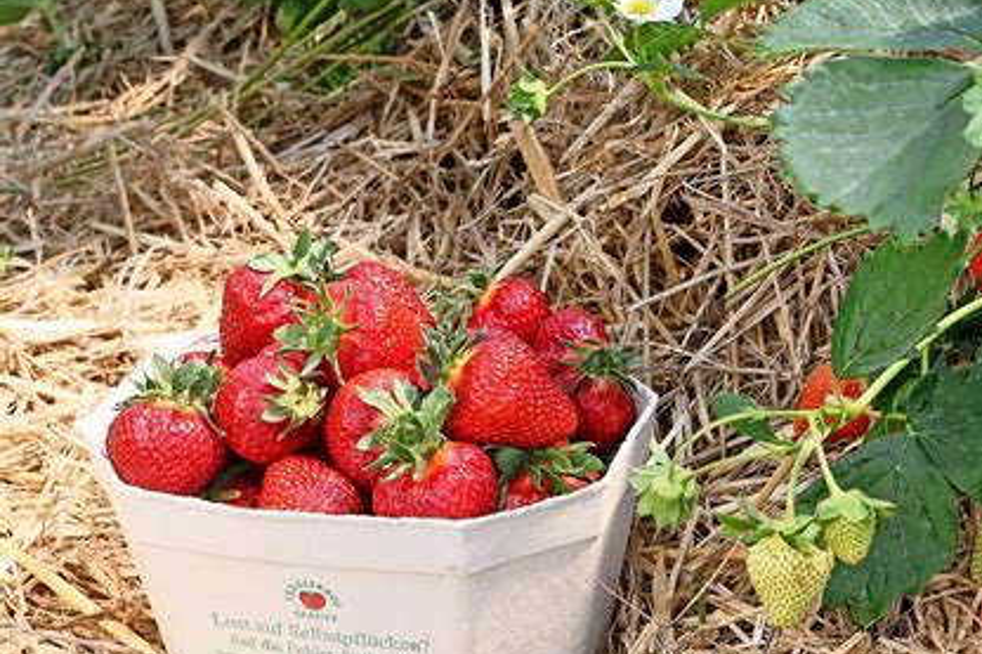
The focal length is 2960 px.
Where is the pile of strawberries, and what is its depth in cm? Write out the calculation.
Pixel: (376, 395)
Edge pixels: (121, 404), (626, 390)
Span in the image = sqrt((626 - 121)^2 + (404 - 390)^2) = 505 px
Real span: about 17.3 cm
Depth = focal length * real span / span in the image = 2960 * 17.3 / 505 = 101.4 cm
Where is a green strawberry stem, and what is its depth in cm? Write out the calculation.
Pixel: (794, 258)
Edge pixels: (725, 296), (867, 225)
Span in the image = sqrt((867 - 725)^2 + (296 - 225)^2) = 159 px
Real span: about 5.8 cm
Depth = focal length * real span / span in the image = 2960 * 5.8 / 159 = 108.0 cm
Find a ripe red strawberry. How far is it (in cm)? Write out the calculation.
Pixel: (362, 329)
Edge pixels: (277, 336), (433, 322)
Span in the image = sqrt((433 - 277)^2 + (336 - 322)^2) = 157 px
Real span: about 5.4 cm
Depth = focal length * real span / span in the image = 2960 * 5.4 / 157 = 101.8 cm
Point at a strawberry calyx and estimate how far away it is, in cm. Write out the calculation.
Pixel: (546, 466)
Edge pixels: (499, 468), (603, 463)
Span in the image = sqrt((603 - 499)^2 + (468 - 463)^2) = 104 px
Real span: about 3.6 cm
Depth = focal length * real span / span in the image = 2960 * 3.6 / 104 = 102.5 cm
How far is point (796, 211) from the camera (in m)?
1.139
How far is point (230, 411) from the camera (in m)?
1.014
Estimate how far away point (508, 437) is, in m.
1.007
